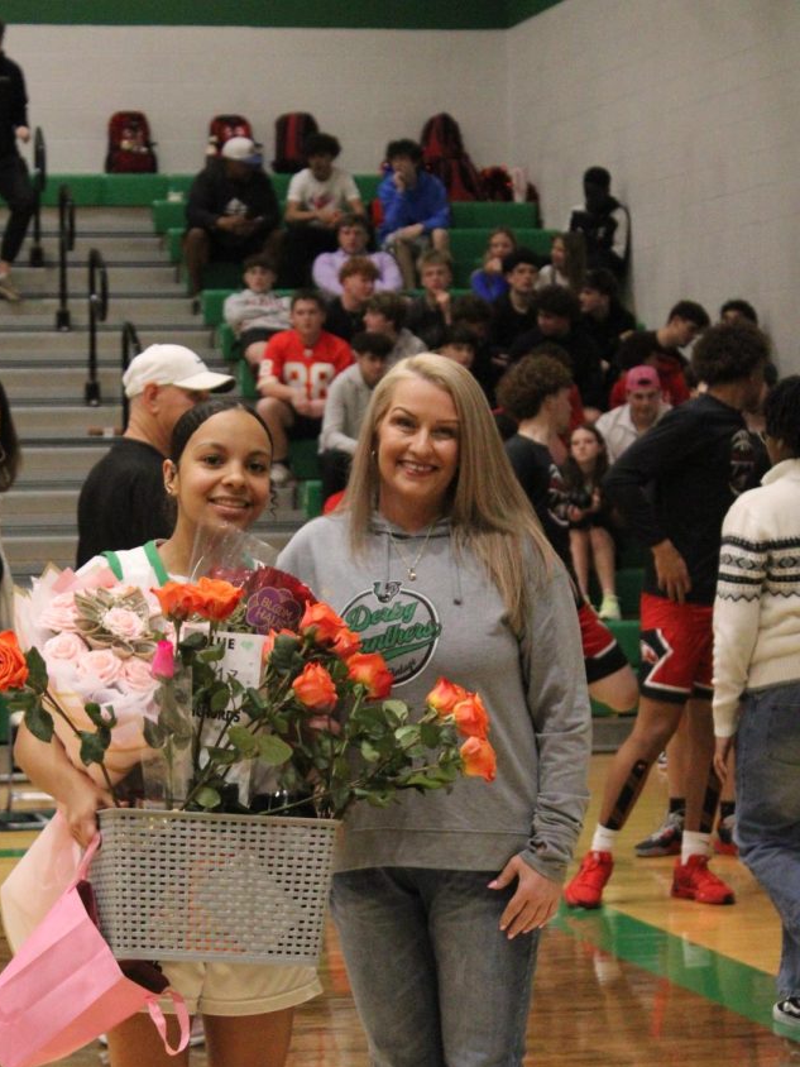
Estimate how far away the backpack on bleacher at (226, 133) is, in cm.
1546.1
